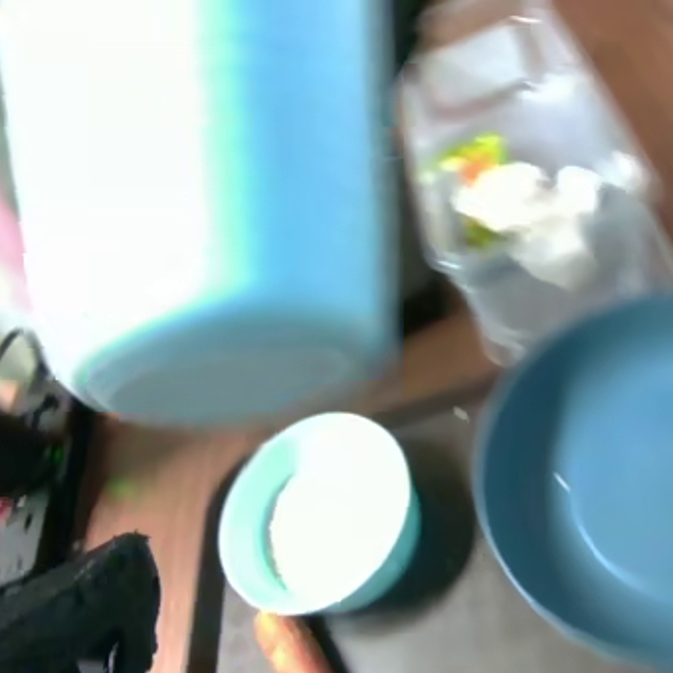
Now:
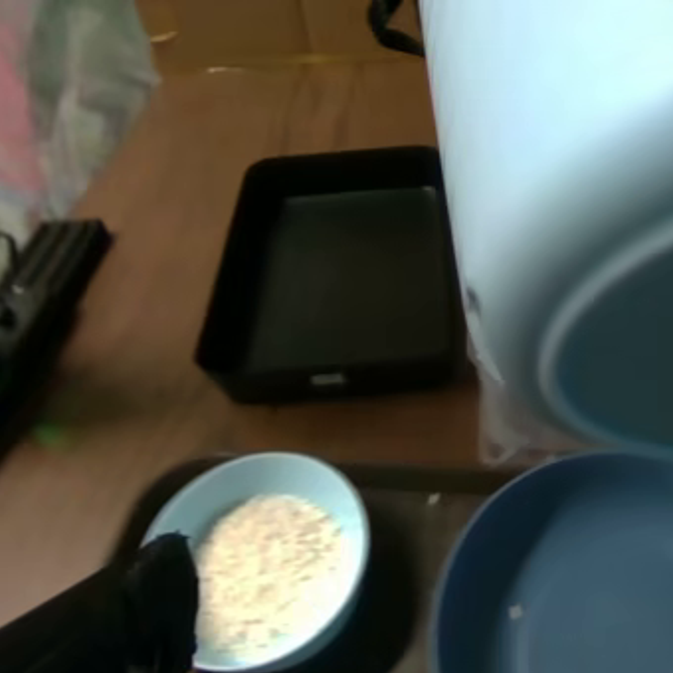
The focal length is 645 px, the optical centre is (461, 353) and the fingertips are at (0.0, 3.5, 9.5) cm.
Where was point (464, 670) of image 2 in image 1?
[522, 538]
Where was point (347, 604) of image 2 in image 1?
[408, 523]
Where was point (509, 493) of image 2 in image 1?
[519, 385]
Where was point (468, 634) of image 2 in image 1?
[519, 508]
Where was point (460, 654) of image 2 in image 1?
[517, 527]
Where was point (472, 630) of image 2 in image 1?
[522, 503]
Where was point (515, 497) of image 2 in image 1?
[525, 386]
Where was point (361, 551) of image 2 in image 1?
[409, 483]
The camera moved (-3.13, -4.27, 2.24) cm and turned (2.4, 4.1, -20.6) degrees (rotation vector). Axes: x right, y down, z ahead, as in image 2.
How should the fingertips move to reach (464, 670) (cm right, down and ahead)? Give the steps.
Match in image 1: (522, 538)
Lens distortion: small
Without the rotation = (522, 538) rotated by (-2.4, -4.1, 20.6) degrees = (403, 569)
Parallax in y = 569 − 670 = -101 px
Pixels from centre = 569 − 353 = 216 px
Depth = (focal length × move down − pixels from centre × move ahead) / parallax = (645 × (-4.27) − 216 × 2.24) / (-101) = (-2754.15 − 483.84) / (-101) = -3237.99 / (-101) = 32.1 cm
Right of the camera = (x − centre x) × depth / focal length = (464 − 461) × 32.1 / 645 = 0.1 cm
Down from the camera = (y − centre y) × depth / focal length = (670 − 353) × 32.1 / 645 = 15.8 cm
Offset = (right, down, depth) − fingertips = (0.1, 15.8, 32.1) − (0.0, 3.5, 9.5) = (0.1, 12.3, 22.6) cm
Between the fingers? no
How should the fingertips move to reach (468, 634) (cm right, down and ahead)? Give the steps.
Match in image 1: (519, 508)
Lens distortion: small
Without the rotation = (519, 508) rotated by (-2.4, -4.1, 20.6) degrees = (410, 539)
Parallax in y = 539 − 634 = -95 px
Pixels from centre = 539 − 353 = 186 px
Depth = (focal length × move down − pixels from centre × move ahead) / parallax = (645 × (-4.27) − 186 × 2.24) / (-95) = (-2754.15 − 416.64) / (-95) = -3170.79 / (-95) = 33.4 cm
Right of the camera = (x − centre x) × depth / focal length = (468 − 461) × 33.4 / 645 = 0.4 cm
Down from the camera = (y − centre y) × depth / focal length = (634 − 353) × 33.4 / 645 = 14.6 cm
Offset = (right, down, depth) − fingertips = (0.4, 14.6, 33.4) − (0.0, 3.5, 9.5) = (0.4, 11.1, 23.9) cm
Between the fingers? no
